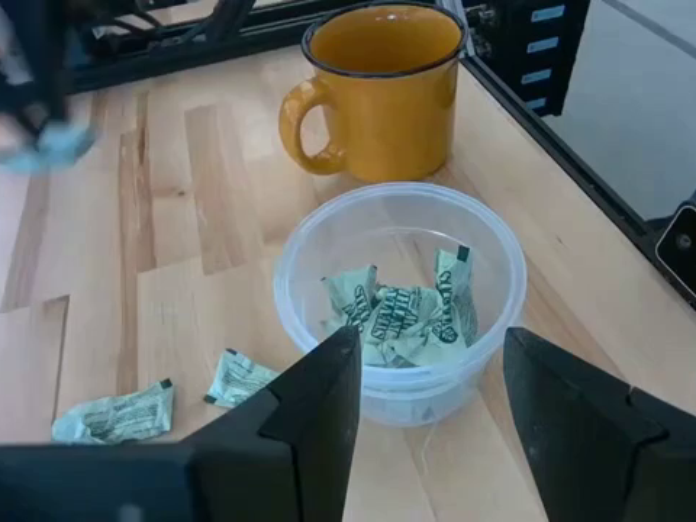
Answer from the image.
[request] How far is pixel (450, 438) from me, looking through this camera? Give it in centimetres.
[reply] 23.1 centimeters or so.
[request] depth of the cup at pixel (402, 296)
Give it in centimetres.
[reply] Depth: 21.3 centimeters.
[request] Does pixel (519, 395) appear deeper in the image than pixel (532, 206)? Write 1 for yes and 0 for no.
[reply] 0
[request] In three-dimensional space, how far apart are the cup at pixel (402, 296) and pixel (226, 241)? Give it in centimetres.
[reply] 17.1 centimeters or so.
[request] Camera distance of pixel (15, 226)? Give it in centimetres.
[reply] Close to 37.8 centimeters.
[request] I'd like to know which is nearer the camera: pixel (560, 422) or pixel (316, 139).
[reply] It's pixel (560, 422).
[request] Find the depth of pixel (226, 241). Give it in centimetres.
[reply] Looks like 34.1 centimeters.
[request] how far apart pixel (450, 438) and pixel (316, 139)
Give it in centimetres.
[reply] About 26.8 centimeters apart.
